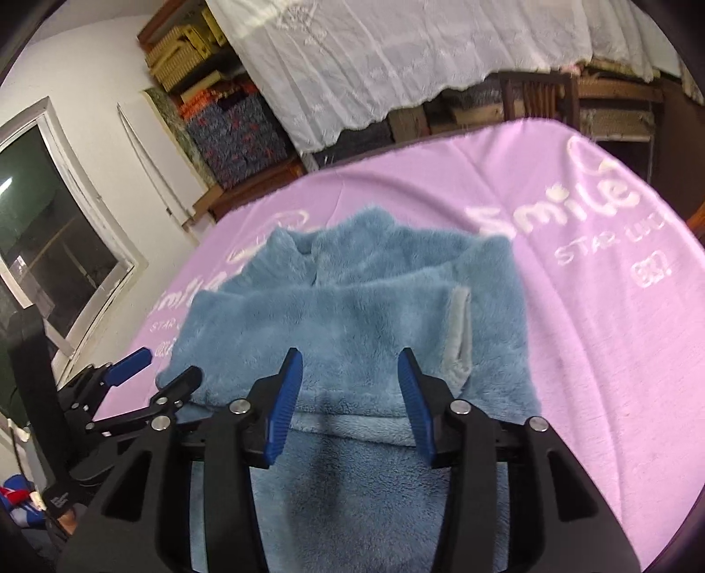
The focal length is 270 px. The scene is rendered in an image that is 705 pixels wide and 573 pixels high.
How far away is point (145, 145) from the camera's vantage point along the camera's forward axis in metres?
0.94

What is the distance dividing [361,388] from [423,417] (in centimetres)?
7.5

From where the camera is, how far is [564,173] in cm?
24.8

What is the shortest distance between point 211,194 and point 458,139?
1423 millimetres

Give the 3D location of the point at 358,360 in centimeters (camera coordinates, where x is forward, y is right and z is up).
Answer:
(16.3, 0.6, -4.3)

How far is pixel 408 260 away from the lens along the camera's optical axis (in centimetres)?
22.8

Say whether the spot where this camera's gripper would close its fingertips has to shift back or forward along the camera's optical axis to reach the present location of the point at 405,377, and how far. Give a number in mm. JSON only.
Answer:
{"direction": "back", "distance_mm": 26}

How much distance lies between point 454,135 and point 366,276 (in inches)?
16.97

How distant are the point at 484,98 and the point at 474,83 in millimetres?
89

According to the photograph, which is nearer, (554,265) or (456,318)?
(456,318)

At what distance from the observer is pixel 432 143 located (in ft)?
1.52

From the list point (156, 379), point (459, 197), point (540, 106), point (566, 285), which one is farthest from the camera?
point (540, 106)

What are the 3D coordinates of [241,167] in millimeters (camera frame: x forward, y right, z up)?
(1326, -608, 690)

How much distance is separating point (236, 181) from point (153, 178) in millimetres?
508

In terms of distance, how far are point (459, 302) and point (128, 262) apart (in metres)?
1.46

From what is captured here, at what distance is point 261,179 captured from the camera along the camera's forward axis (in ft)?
4.04

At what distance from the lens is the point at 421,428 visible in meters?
0.07

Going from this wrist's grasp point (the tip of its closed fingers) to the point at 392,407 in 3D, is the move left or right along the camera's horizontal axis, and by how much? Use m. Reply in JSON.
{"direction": "right", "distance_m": 0.022}

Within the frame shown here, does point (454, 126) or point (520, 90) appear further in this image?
point (454, 126)

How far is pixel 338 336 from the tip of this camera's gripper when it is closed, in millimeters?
53

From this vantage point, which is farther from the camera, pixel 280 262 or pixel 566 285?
pixel 280 262

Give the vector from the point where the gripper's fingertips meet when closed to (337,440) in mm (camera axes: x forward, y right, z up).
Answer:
(9, -8, -50)

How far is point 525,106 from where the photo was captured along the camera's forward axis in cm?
61.4

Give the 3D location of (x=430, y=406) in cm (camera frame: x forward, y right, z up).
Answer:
(7.8, 2.6, -3.7)

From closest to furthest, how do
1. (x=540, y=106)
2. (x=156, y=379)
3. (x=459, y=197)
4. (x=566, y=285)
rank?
(x=566, y=285) < (x=156, y=379) < (x=459, y=197) < (x=540, y=106)

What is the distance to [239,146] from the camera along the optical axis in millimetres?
1238

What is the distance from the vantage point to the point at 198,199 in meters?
1.30
